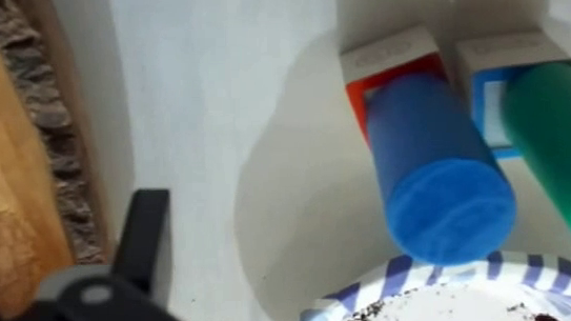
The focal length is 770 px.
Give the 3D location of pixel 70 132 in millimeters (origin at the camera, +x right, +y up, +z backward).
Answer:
(-60, 8, -212)

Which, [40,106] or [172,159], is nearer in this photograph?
[40,106]

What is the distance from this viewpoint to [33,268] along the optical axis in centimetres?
27.4

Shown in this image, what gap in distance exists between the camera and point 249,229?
0.946 feet

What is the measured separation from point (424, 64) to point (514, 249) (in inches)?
3.83

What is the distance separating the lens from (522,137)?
21.7 centimetres

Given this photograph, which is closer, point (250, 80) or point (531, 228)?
point (250, 80)

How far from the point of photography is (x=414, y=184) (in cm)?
18.0

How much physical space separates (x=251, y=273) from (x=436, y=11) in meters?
0.119

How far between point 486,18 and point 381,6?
3.4cm

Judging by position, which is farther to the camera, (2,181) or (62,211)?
(2,181)

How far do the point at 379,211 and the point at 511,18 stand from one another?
81 millimetres

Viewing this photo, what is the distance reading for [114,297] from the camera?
0.379 feet

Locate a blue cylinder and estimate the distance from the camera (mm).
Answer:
[442,181], 179 mm

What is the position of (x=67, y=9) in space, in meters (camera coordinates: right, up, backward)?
(-0.073, 0.050, -0.252)

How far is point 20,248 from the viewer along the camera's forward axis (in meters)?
0.273

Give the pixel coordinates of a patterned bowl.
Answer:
[446, 276]

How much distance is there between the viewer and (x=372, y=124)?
221 millimetres

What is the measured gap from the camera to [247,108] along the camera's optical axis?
26.8 cm
